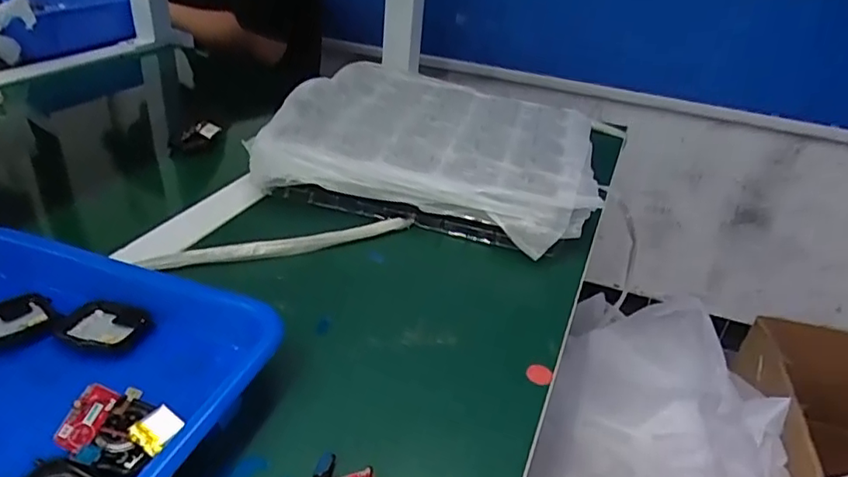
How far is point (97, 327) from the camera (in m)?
0.33
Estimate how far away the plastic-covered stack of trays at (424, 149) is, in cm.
55.1
